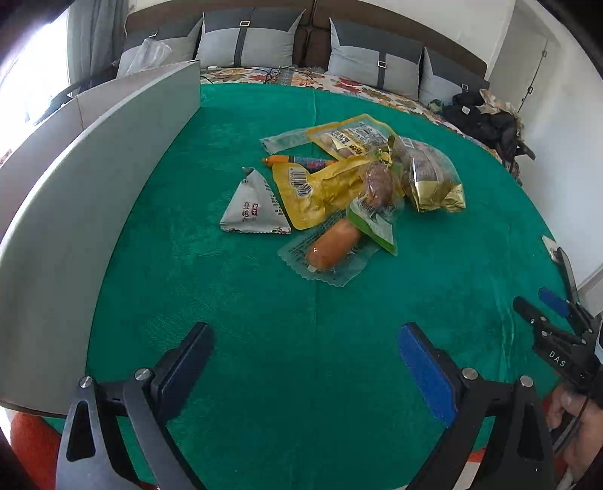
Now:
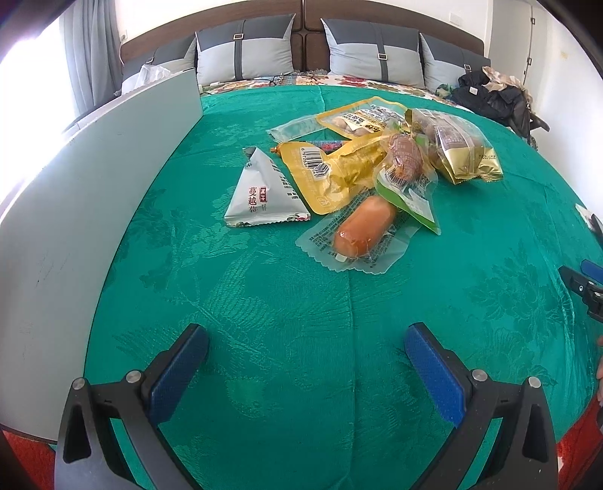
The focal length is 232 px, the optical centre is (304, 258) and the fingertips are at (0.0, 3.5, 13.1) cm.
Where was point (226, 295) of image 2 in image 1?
[219, 291]
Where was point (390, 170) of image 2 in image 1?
[362, 198]
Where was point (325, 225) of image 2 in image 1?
[302, 239]
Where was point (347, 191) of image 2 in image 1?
[324, 210]
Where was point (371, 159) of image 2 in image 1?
[349, 182]
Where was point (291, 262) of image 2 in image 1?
[272, 268]
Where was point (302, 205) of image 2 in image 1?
[285, 220]
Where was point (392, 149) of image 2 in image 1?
[368, 178]
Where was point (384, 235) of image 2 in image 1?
[348, 253]
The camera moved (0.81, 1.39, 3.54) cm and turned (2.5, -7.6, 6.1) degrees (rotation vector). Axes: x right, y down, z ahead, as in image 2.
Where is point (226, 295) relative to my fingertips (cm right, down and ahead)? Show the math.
Same point in image 1: (219, 291)
Lens distortion: small
With the camera's turn undone = (219, 291) rotated by (-2.5, 7.6, -6.1) degrees = (256, 307)
Disparity in x = 256 - 226 = 30 px
Pixels from centre = 256 - 304 = -48 px
Depth = (focal length * move right - pixels from centre * move ahead) / disparity = (232 * 0.81 - (-48) * 3.54) / 30 = (187.92 - (-169.92)) / 30 = 357.84 / 30 = 11.9 cm
Right of the camera: about -4.2 cm
Down from the camera: about 2.0 cm
From the fingertips = (right, down, depth) - fingertips = (-4.2, 2.0, 11.9) - (0.0, 3.5, 13.1) = (-4.2, -1.5, -1.2) cm
Between the fingers? maybe
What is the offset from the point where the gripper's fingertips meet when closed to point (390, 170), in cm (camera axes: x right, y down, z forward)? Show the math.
Same point in image 1: (362, 198)
Lens distortion: too large to triangulate
Depth: about 15.3 cm
Right of the camera: about 6.2 cm
Down from the camera: about -6.5 cm
From the fingertips = (right, down, depth) - fingertips = (6.2, -6.5, 15.3) - (0.0, 3.5, 13.1) = (6.2, -10.0, 2.2) cm
Between the fingers? no
